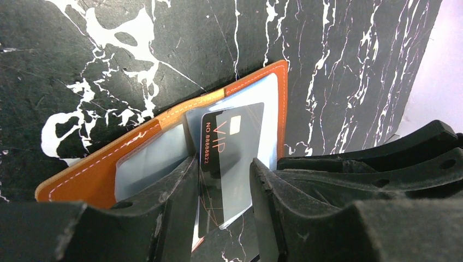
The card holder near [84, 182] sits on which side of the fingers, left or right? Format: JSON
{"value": "left"}
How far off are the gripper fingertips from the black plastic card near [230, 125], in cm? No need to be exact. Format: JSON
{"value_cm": 2}
